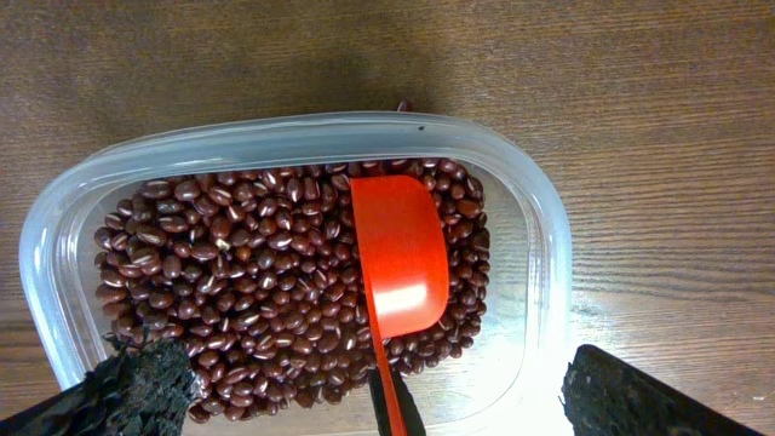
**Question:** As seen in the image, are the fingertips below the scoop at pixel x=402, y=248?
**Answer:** Yes.

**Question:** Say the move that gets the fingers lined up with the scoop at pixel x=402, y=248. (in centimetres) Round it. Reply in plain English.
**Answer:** 1cm right and 1cm up to line up with the scoop at pixel x=402, y=248.

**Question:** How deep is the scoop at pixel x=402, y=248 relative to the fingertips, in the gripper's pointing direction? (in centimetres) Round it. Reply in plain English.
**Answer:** It's 4cm.

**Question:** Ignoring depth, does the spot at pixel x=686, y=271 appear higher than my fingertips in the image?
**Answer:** Yes.

